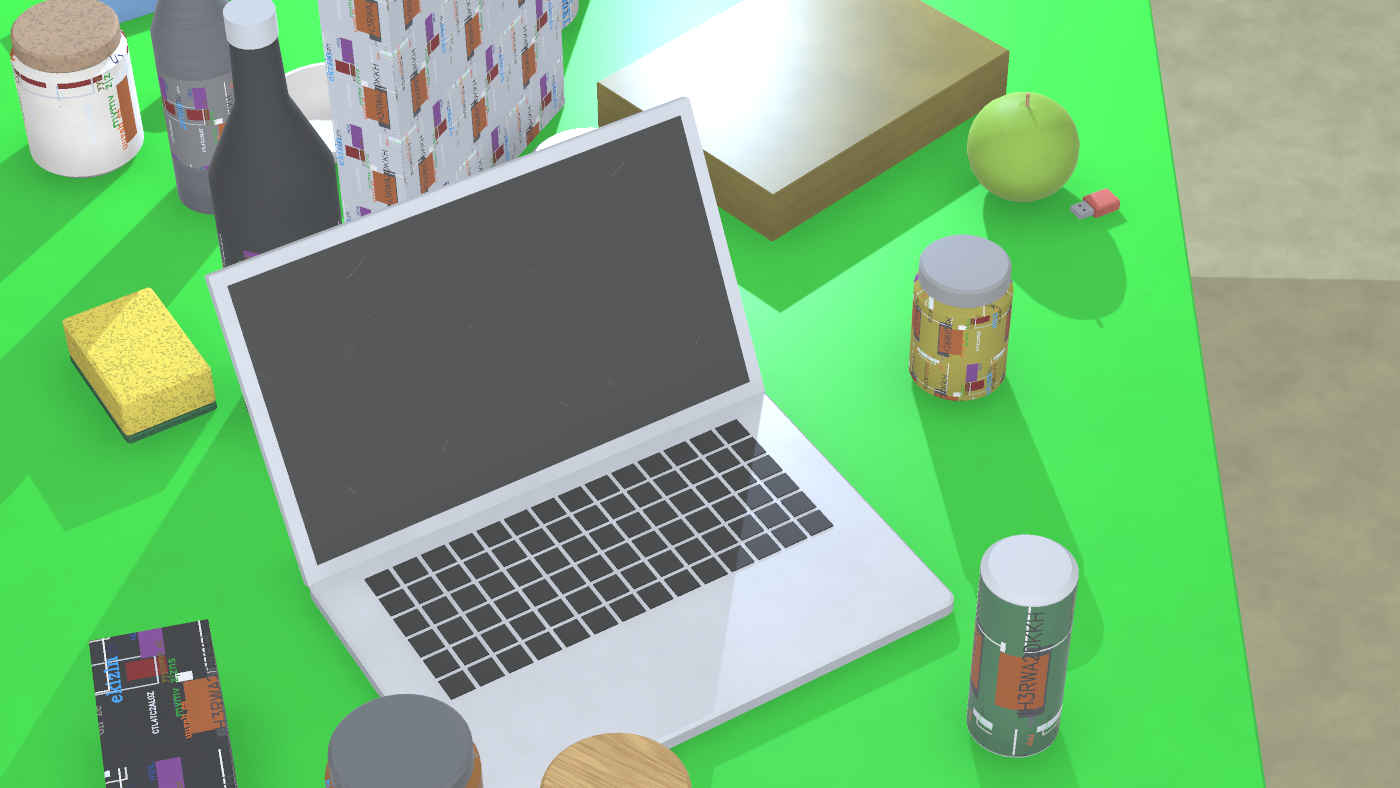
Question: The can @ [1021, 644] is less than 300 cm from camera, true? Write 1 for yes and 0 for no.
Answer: 1

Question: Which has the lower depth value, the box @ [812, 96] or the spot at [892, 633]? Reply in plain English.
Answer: That's the spot at [892, 633].

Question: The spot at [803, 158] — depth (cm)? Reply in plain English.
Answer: About 189 cm from the camera.

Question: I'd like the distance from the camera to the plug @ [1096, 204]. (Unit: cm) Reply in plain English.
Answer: It's about 191 cm away.

